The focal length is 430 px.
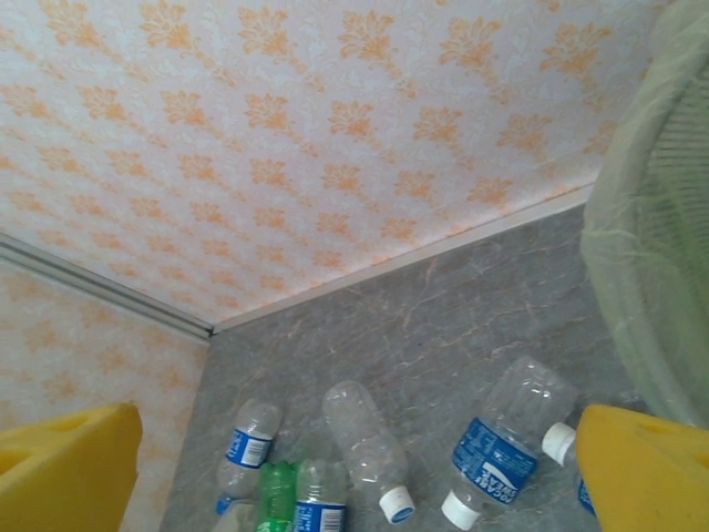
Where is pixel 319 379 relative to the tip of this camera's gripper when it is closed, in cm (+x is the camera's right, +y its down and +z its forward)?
(-5.9, 13.9, 55.1)

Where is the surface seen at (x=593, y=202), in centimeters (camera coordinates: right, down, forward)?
(9.1, -2.3, 16.7)

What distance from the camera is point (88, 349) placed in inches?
31.49

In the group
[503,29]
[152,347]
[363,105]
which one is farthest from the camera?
[152,347]

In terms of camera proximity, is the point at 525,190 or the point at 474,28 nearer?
the point at 474,28

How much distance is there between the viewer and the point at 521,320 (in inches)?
18.75

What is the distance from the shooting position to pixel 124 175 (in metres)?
0.587

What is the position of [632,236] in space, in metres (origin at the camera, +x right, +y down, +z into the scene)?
(0.097, -0.009, 0.152)

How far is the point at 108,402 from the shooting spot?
800mm

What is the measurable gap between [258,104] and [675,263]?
16.51 inches

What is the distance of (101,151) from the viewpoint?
0.551 metres

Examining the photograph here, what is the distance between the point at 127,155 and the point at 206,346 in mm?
539

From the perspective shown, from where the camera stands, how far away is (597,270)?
6.15 inches

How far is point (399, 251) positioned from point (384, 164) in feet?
0.594

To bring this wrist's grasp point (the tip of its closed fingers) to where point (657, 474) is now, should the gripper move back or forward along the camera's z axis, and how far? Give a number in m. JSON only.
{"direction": "back", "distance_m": 0.023}

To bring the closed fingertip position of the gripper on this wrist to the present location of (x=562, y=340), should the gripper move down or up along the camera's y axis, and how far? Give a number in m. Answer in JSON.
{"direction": "down", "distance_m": 0.044}

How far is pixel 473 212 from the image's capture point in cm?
58.4

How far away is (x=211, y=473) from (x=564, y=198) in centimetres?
68.0

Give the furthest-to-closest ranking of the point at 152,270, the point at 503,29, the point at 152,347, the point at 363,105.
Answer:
the point at 152,347 → the point at 152,270 → the point at 363,105 → the point at 503,29

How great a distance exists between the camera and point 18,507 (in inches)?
2.41

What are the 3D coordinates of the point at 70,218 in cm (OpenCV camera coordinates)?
(-46.1, -6.9, 68.5)

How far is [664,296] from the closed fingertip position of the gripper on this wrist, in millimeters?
117

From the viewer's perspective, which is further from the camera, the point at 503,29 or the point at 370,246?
the point at 370,246

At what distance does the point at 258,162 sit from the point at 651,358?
491mm

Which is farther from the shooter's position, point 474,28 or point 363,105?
point 363,105

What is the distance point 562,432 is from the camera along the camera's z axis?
359mm

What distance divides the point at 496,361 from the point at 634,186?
0.344 metres
